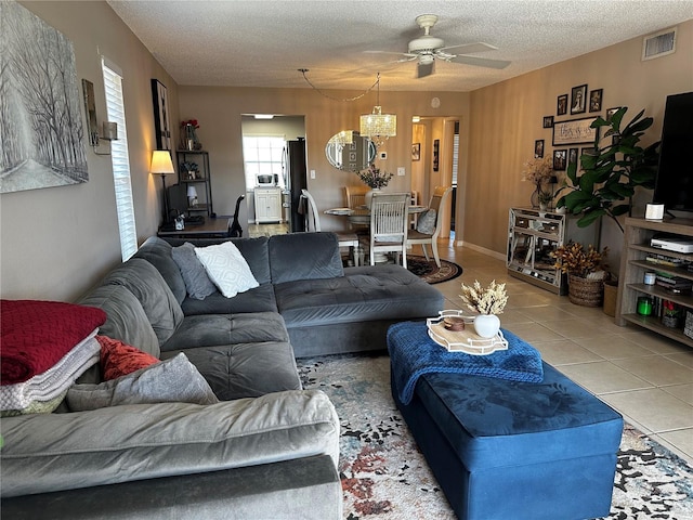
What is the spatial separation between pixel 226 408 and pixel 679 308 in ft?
12.1

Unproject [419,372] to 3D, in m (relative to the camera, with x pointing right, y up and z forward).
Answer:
(0.32, -0.50, 2.01)

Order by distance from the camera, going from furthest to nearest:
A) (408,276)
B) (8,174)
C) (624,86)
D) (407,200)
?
(407,200)
(624,86)
(408,276)
(8,174)

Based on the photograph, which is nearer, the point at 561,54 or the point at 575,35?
the point at 575,35

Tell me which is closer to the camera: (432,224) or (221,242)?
(221,242)

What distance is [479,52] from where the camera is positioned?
4.72 m

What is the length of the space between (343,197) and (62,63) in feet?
17.1

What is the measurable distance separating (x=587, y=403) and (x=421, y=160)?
7.90 m

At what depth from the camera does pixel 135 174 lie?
3.70 metres

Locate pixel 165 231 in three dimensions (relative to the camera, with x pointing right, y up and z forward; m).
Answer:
(-1.75, 0.28, 4.37)

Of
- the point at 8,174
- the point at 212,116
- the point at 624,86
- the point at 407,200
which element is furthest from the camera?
the point at 212,116

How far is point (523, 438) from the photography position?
158 centimetres

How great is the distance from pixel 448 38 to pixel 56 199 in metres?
3.53

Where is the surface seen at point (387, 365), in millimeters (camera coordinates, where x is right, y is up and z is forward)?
(277, -720, 3086)

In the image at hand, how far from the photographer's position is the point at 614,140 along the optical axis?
13.6 ft

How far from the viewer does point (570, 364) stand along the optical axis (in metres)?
3.09

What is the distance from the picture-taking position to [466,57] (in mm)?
3953

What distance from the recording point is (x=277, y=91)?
6680mm

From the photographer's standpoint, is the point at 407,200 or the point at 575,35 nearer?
the point at 575,35

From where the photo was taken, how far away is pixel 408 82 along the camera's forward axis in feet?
20.8

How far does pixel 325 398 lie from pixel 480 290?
4.37 feet

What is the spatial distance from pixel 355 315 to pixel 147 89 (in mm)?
3070

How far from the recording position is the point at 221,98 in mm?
6570
